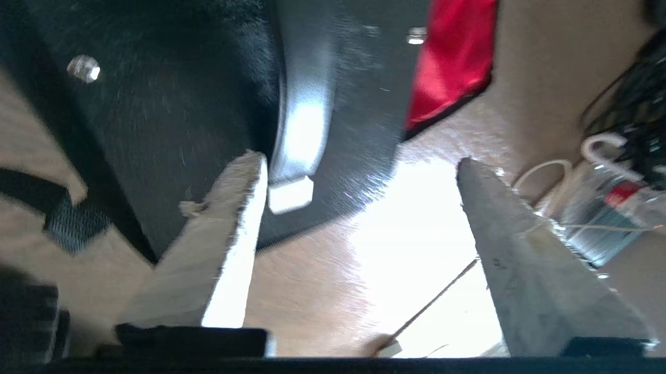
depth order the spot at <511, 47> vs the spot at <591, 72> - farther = The spot at <591, 72>.
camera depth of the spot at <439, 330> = 1002 mm.
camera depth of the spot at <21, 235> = 296 mm.
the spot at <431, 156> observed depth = 494 mm.
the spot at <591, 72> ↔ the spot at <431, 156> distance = 326 mm.
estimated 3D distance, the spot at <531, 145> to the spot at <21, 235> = 718 mm.
